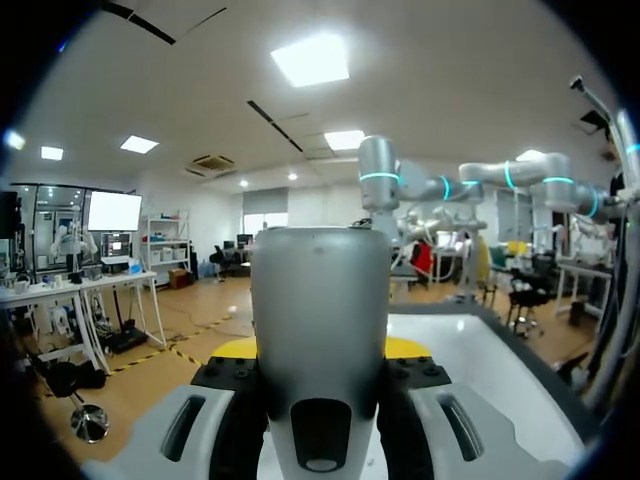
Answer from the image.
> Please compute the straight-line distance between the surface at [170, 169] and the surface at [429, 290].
5.91 m
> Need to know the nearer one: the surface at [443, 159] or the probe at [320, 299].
the probe at [320, 299]
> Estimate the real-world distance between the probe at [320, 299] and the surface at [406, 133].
3.42 m
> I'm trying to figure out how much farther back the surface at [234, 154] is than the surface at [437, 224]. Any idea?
1.94 m
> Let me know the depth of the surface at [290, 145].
3.27 m
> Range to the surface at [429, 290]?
3.60 m
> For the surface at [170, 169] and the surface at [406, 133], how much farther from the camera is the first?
0.77 m
